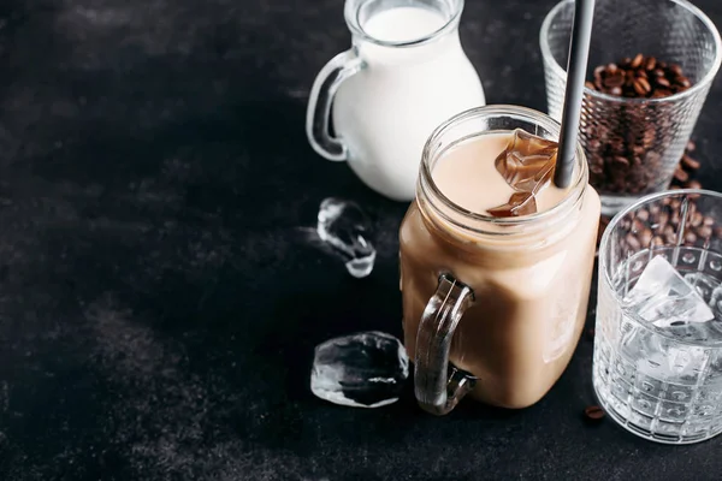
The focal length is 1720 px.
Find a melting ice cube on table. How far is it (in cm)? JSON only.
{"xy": [360, 369], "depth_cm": 76.8}
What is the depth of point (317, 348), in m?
0.779
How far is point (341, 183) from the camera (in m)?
0.852
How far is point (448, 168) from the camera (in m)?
0.706
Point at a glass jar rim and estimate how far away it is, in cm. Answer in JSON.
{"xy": [490, 219], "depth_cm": 67.0}
